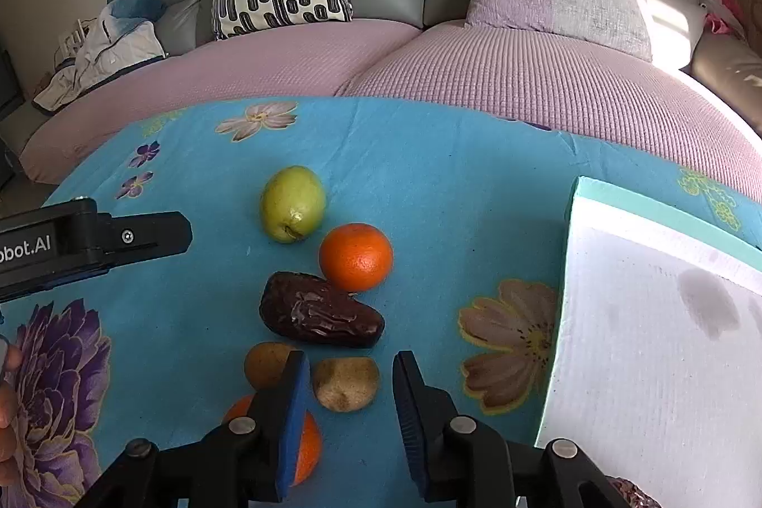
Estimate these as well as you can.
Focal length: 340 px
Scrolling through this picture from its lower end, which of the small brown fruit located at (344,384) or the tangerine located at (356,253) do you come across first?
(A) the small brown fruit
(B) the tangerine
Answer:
(A) the small brown fruit
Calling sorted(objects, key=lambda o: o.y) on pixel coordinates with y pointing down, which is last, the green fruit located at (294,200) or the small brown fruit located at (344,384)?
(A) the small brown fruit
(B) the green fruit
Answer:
(A) the small brown fruit
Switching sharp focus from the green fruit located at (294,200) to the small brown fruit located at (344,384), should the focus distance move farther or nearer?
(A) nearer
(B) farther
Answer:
(A) nearer
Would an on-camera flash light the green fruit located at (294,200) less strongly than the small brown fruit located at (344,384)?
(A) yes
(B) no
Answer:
(A) yes
